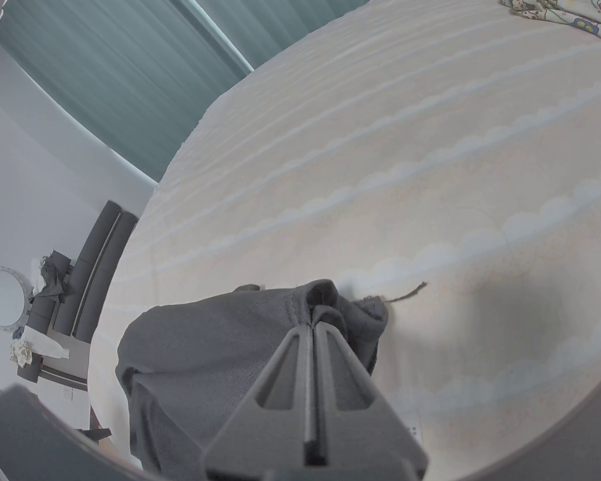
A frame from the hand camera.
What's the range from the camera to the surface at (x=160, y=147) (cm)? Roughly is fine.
Roughly 165 cm
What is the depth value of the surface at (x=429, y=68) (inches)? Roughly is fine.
Roughly 7 in
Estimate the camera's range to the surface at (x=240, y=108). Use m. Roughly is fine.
Roughly 0.57 m
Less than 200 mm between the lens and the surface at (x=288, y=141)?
No
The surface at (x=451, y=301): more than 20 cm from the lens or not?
No
